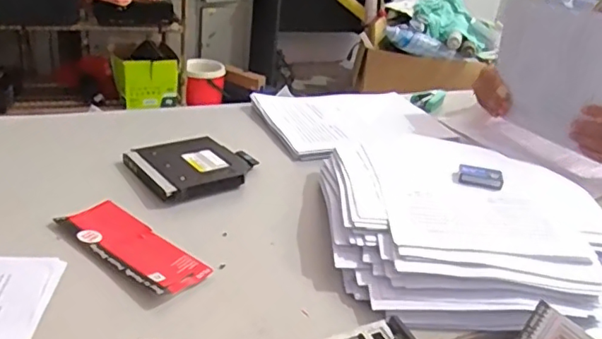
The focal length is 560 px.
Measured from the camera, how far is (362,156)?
744 mm

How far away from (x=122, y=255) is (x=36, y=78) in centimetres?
240.2

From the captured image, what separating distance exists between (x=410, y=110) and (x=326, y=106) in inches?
6.70

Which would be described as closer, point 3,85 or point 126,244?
point 126,244

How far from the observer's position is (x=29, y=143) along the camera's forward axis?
2.587ft

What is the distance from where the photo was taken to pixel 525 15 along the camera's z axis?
96.7cm

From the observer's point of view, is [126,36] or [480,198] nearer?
[480,198]

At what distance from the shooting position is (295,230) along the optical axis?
2.139 feet

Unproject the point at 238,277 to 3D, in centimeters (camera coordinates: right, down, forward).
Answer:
(-6.4, 11.1, 57.0)

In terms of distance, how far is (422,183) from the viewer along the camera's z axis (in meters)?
0.68

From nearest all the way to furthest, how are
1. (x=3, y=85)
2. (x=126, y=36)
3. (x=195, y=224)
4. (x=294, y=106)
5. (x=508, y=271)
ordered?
1. (x=508, y=271)
2. (x=195, y=224)
3. (x=294, y=106)
4. (x=3, y=85)
5. (x=126, y=36)

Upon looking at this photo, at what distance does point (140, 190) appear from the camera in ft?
2.30

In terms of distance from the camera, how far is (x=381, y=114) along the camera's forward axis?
1.00 m

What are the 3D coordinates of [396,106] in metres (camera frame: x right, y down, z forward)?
(0.179, -0.118, 1.055)

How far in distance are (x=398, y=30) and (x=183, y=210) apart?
7.610 ft

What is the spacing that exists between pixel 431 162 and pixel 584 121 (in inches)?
12.46

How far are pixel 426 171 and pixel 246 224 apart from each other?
9.44 inches

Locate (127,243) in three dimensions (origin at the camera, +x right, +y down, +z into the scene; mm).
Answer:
(-184, 78, 591)

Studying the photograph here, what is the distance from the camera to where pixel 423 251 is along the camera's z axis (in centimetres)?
55.7

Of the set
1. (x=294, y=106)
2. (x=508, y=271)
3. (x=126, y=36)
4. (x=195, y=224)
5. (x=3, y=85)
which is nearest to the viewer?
(x=508, y=271)

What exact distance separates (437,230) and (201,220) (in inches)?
10.54

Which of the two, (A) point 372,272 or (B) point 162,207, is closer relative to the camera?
(A) point 372,272

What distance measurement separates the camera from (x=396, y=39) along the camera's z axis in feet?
9.16
